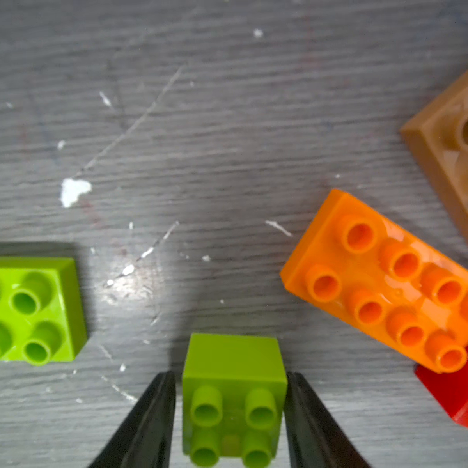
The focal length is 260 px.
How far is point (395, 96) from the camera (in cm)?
7.0
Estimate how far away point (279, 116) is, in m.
0.072
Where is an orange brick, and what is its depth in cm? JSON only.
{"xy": [361, 268], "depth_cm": 7.5}
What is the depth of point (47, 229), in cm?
8.2
